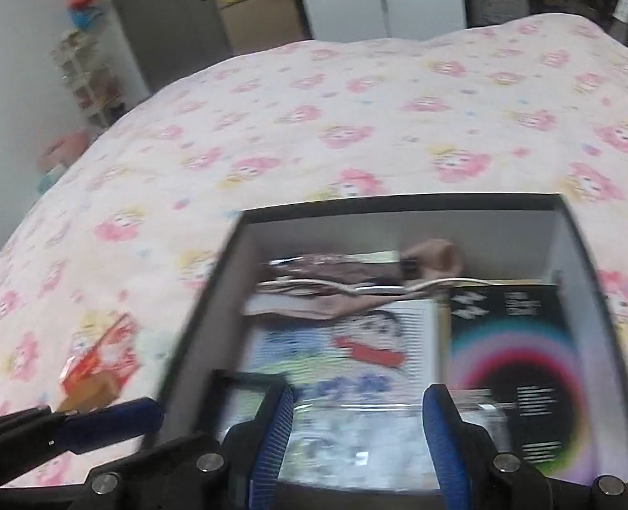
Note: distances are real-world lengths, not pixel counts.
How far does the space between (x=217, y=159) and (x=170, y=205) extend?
13.3 centimetres

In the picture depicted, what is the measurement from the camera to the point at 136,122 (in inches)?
40.12

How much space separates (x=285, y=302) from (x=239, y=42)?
2.060 metres

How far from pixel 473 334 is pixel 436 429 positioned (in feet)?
0.624

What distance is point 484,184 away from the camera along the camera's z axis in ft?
1.415

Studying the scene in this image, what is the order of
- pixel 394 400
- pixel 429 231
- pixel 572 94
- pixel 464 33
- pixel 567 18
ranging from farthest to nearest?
pixel 464 33
pixel 567 18
pixel 572 94
pixel 429 231
pixel 394 400

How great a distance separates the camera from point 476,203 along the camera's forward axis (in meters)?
0.287

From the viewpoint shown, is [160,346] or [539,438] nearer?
[539,438]

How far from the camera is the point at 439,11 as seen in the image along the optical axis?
1.421 metres

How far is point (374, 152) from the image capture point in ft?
1.764

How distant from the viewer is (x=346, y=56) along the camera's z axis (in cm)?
90.9

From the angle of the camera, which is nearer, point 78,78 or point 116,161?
point 116,161

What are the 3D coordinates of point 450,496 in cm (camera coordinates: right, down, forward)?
(3.1, 5.6, 6.8)

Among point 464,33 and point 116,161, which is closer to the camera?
point 116,161

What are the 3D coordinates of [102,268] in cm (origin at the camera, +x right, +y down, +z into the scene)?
(-32.5, 1.2, 49.7)

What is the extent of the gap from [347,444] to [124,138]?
1.046 metres

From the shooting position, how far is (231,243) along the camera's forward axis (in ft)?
1.087

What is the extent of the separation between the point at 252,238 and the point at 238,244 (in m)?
0.022

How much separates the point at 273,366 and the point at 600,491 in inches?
10.66

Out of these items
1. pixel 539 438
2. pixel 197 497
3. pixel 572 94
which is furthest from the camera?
pixel 572 94

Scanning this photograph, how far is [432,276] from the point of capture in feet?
1.062

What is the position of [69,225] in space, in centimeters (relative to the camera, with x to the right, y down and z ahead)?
(-51.5, -7.6, 65.0)

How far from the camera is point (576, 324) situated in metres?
0.230
